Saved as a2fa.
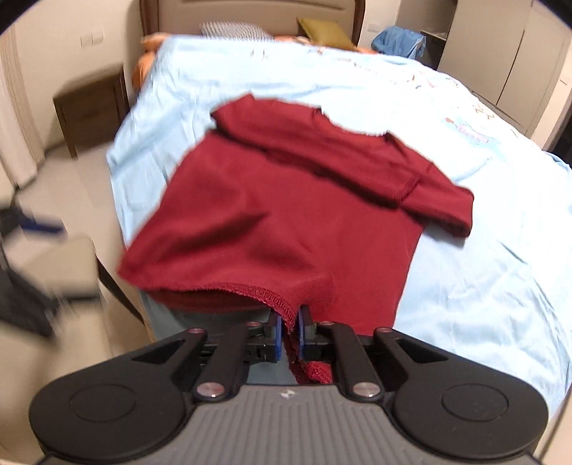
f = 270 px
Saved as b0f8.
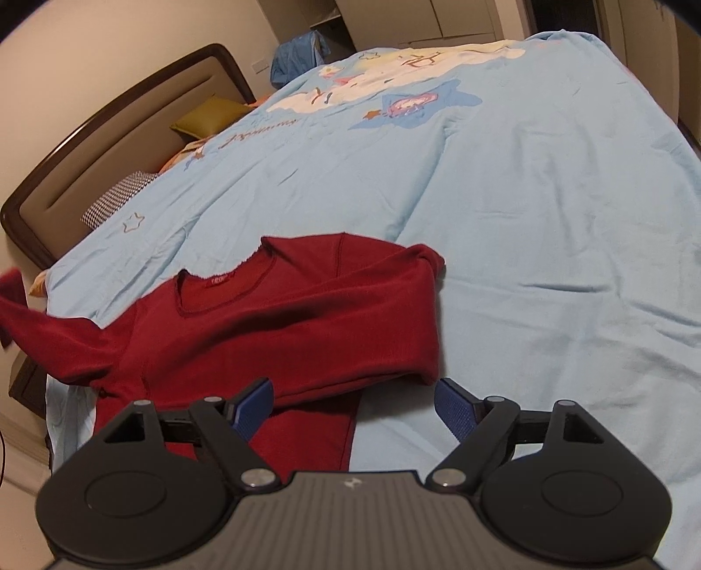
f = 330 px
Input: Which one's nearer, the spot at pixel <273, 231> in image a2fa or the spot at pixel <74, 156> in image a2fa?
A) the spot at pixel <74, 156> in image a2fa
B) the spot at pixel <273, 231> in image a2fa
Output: B
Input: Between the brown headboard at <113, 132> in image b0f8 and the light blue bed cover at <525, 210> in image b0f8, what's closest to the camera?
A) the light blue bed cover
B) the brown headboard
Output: A
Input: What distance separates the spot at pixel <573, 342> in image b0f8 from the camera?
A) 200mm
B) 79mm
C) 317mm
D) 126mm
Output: A
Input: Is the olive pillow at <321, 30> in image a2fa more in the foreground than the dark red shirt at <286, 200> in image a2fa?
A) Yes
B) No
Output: B
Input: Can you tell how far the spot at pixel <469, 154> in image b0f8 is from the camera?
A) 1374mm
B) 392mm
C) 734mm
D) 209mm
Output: B
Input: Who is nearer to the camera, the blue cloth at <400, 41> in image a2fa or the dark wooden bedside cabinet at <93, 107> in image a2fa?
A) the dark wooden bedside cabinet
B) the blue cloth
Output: A
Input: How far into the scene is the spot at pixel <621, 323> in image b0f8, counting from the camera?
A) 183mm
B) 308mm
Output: A
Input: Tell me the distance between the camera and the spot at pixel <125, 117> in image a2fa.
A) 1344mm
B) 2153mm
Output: A
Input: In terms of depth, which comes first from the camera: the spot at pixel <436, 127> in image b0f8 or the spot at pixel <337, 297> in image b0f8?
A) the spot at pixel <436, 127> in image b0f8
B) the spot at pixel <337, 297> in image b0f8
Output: B
